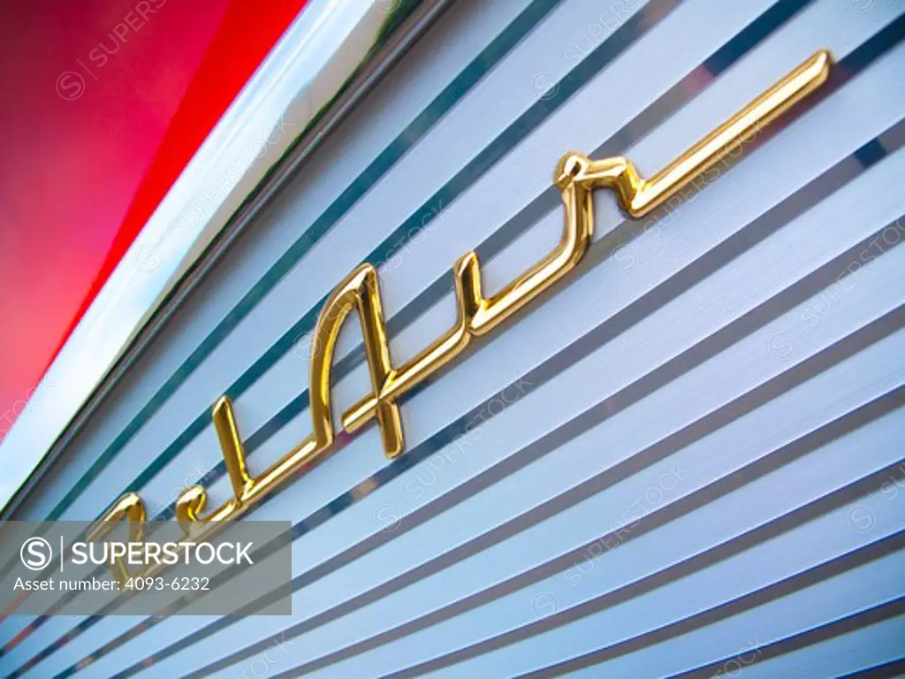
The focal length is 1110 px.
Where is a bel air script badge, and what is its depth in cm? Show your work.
Location: (468, 316)
Edge pixels: (116, 566), (827, 55)
Size in the image = √((827 - 116)² + (566 - 55)²) = 876 px
True size ≈ 21.0 cm
Depth = focal length × true size / size in the image = 1110 × 21.0 / 876 = 26.6 cm
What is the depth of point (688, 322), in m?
0.246
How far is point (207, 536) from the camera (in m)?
0.345
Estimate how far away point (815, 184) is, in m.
0.228
